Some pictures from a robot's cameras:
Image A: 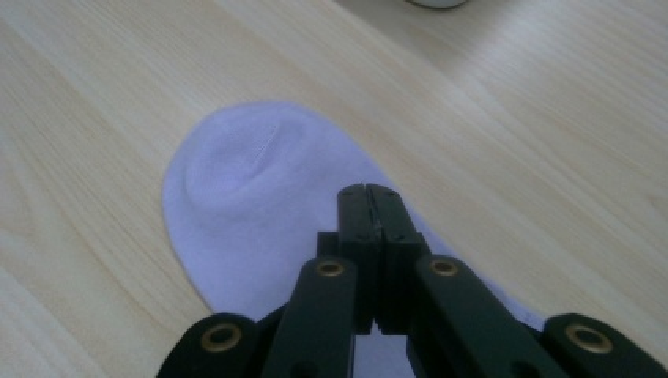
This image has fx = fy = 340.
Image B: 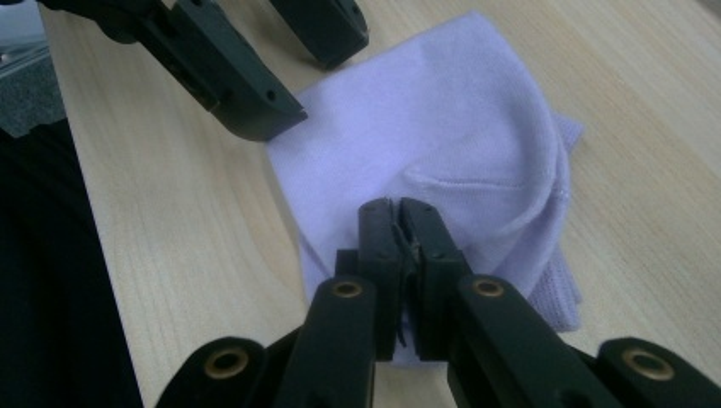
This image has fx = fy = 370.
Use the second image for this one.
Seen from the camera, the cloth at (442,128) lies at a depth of 104 mm.
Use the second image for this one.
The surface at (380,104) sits 111 mm from the camera.
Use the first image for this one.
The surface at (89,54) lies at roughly 162 mm from the camera.
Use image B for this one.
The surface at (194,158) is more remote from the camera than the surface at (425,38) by 22 mm.
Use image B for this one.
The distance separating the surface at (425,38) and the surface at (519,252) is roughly 70 mm.
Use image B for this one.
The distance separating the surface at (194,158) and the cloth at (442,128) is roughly 91 mm.
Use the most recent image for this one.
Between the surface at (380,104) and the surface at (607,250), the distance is 83 mm.
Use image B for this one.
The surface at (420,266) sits 68 mm from the camera.
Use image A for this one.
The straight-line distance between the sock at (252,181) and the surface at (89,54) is 109 mm.
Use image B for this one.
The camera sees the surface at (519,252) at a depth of 91 mm.
